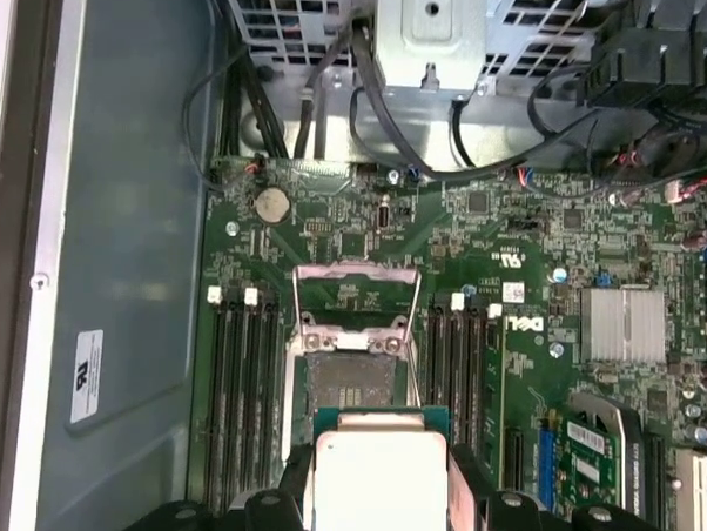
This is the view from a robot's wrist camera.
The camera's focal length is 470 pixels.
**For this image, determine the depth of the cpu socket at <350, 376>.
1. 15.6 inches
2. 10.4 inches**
2

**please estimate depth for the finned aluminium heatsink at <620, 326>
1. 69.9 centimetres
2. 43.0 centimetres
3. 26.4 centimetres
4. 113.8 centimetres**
3

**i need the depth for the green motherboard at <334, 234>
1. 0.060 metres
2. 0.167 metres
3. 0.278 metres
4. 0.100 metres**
3

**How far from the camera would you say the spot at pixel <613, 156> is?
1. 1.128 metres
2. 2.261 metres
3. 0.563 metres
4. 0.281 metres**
4

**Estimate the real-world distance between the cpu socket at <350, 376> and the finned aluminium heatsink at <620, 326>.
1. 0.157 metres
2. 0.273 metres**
1

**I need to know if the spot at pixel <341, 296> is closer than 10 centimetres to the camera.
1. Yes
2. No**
2

